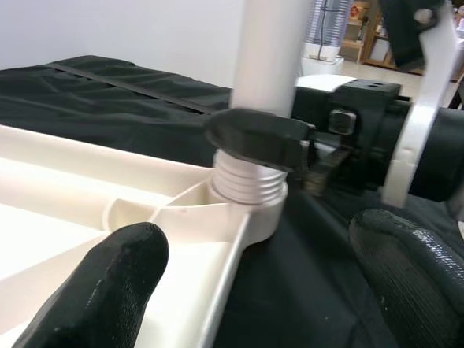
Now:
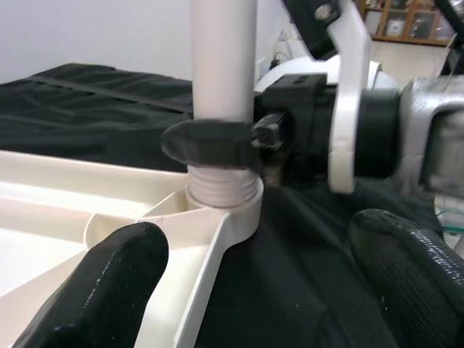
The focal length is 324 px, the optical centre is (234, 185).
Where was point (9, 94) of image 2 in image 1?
[27, 78]
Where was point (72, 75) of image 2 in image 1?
[91, 66]
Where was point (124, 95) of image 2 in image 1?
[144, 91]
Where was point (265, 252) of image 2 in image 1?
[291, 258]
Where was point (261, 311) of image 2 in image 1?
[289, 319]
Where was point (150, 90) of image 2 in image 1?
[169, 89]
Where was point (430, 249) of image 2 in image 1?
on the gripper
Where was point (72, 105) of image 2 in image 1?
[92, 94]
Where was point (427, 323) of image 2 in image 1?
on the gripper
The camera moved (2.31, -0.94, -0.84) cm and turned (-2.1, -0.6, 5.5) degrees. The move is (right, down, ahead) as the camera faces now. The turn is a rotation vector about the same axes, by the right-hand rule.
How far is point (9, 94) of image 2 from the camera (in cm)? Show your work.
In image 1: (27, 78)
Lens distortion: too large to triangulate
Estimated depth ≈ 47.7 cm
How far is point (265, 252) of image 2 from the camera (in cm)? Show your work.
In image 1: (291, 258)
Lens distortion: small
With the camera's turn undone = (291, 258) rotated by (2.1, 0.6, -5.5) degrees = (300, 240)
Parallax in x = 300 − 265 = 35 px
Pixels from centre = 300 − 234 = 66 px
Depth = (focal length × move right − pixels from centre × move ahead) / parallax = (324 × 2.31 − 66 × (-0.84)) / 35 = (748.44 − (-55.44)) / 35 = 803.88 / 35 = 23.0 cm
